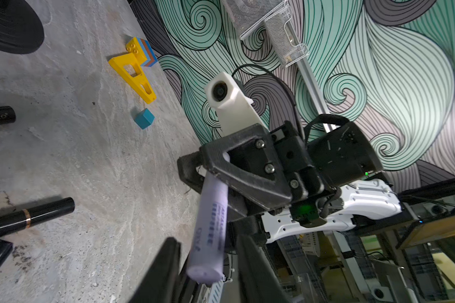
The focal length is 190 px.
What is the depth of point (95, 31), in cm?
43.0
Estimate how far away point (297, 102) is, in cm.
63.9
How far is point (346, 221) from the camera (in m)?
0.404
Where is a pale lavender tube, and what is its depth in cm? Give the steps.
Pixel: (211, 217)
Opposite edges: (194, 228), (226, 229)
Span in the image = sqrt((226 - 194)**2 + (229 - 228)**2) = 32 px
Physical span ~ 1.6 cm
Depth = focal length * physical span / span in the image = 190 * 1.6 / 32 = 9.5 cm
